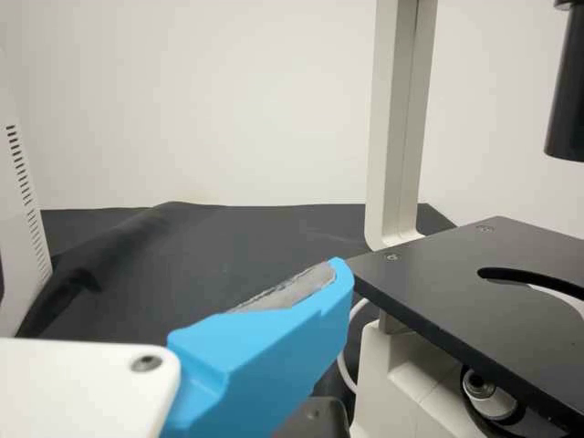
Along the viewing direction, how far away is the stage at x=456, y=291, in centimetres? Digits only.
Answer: 24
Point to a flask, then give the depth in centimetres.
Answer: No flask visible
